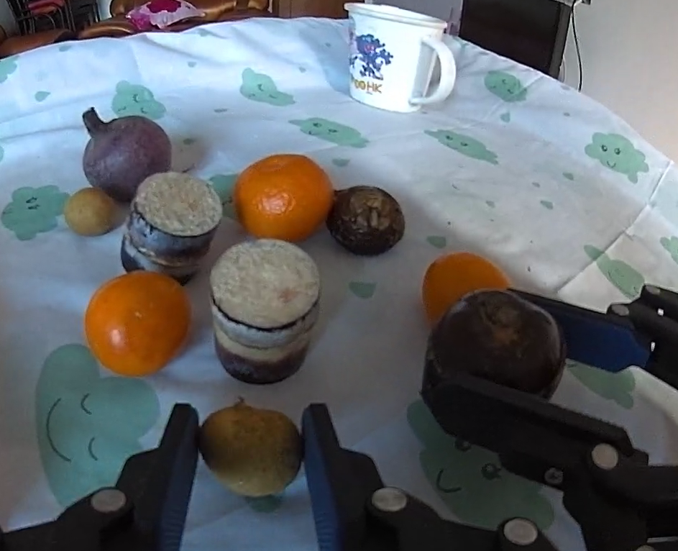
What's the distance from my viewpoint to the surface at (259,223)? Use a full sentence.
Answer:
The camera sees the surface at (259,223) at a depth of 19.6 centimetres.
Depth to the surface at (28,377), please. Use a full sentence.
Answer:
Measured from the camera, the surface at (28,377) is 12.9 centimetres away.
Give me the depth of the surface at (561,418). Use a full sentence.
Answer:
The surface at (561,418) sits 9.2 centimetres from the camera.
